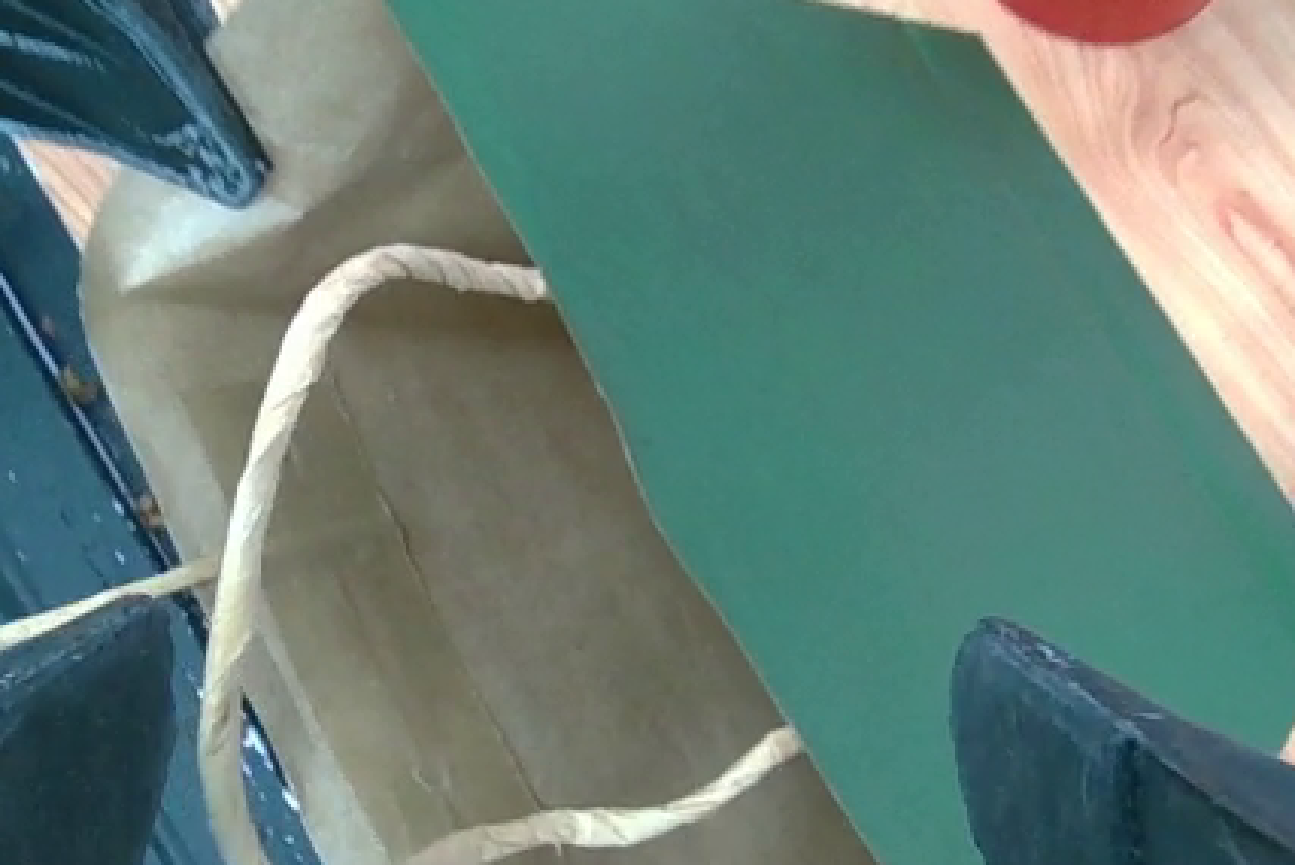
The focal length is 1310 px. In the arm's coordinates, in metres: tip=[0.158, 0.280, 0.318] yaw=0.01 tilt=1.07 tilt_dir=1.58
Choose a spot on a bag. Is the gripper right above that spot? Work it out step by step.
Bag: at (674, 496)
Where the gripper would land: (596, 681)
Error right in the image: about 0.015 m
Error up in the image: about 0.023 m
Image right, in the arm's axes = (cos(yaw), sin(yaw)) = (cos(0.01), sin(0.01)) = (1.000, 0.010)
Image up, in the arm's axes = (-sin(yaw), cos(yaw)) = (-0.010, 1.000)
Move = error right * image right + error up * image up = 0.015 * (1.000, 0.010) + 0.023 * (-0.010, 1.000) = (0.015, 0.023) m
Goal = tip + move = (0.158, 0.280) + (0.015, 0.023) = (0.173, 0.303) m
Length of the move = sqrt(0.015^2 + 0.023^2) = 0.027 m
Lined up (within 0.02 m)? 0.027 >= 0.02, so no
